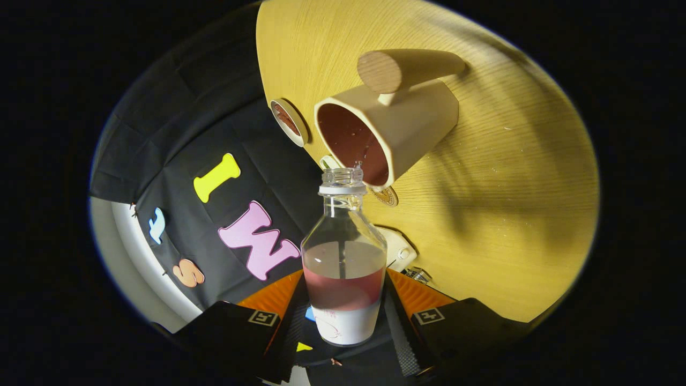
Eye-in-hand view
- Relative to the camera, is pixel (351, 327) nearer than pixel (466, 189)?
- Yes.
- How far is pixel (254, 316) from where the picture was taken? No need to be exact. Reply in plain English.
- The range from the camera to pixel (254, 316) is 6cm.
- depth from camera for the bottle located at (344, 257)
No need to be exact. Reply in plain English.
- From where the picture was taken, the bottle located at (344, 257) is about 10cm away.
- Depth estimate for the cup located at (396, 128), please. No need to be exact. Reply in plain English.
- The cup located at (396, 128) has a depth from the camera of 11cm.
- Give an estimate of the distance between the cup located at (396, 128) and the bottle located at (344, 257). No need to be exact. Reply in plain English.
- The bottle located at (344, 257) lies at a distance from the cup located at (396, 128) of about 10cm.
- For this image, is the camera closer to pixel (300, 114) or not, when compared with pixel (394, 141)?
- No.
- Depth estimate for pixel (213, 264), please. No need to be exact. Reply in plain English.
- The image puts pixel (213, 264) at a depth of 67cm.
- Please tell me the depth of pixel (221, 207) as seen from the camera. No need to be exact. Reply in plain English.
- In this image, the depth of pixel (221, 207) is roughly 72cm.
